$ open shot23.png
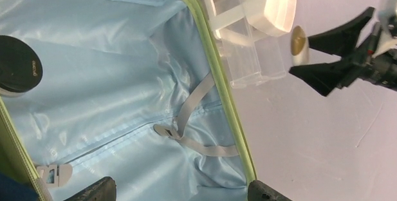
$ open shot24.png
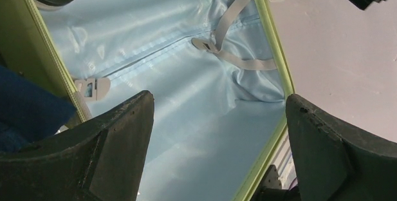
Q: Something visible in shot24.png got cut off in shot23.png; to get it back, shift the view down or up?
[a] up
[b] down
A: [b]
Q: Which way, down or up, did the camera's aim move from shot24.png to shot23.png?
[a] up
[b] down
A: [a]
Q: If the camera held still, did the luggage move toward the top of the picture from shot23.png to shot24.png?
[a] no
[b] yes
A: [b]
